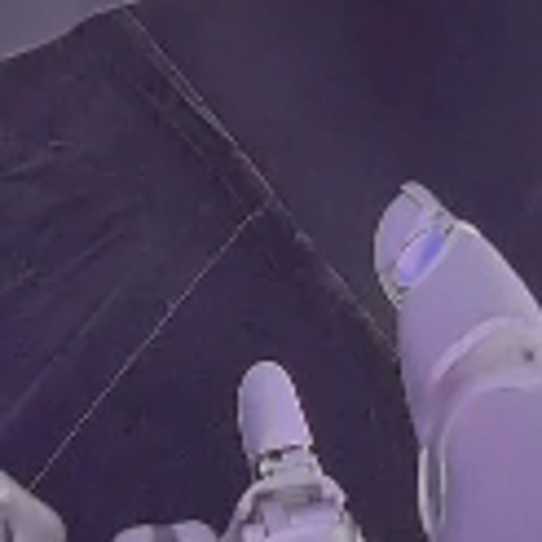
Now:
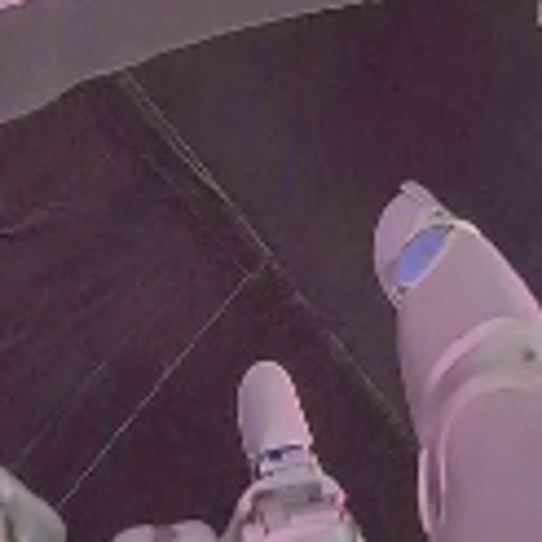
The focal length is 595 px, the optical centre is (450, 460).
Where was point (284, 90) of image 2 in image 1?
[287, 31]
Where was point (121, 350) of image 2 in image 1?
[125, 288]
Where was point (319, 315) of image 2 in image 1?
[320, 251]
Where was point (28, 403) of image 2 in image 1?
[33, 340]
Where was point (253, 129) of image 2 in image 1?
[256, 70]
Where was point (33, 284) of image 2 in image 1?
[37, 223]
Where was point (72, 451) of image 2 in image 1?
[75, 392]
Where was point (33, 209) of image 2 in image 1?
[37, 150]
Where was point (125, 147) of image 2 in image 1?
[128, 88]
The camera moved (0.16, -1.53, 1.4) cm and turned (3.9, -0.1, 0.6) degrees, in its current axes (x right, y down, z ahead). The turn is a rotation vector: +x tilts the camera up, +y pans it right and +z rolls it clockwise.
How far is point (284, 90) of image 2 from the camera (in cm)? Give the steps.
Match in image 1: (287, 31)
Lens distortion: too large to triangulate
Estimated depth ~ 93.2 cm
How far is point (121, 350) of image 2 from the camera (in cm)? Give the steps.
Match in image 1: (125, 288)
Lens distortion: too large to triangulate
Estimated depth ~ 80.5 cm
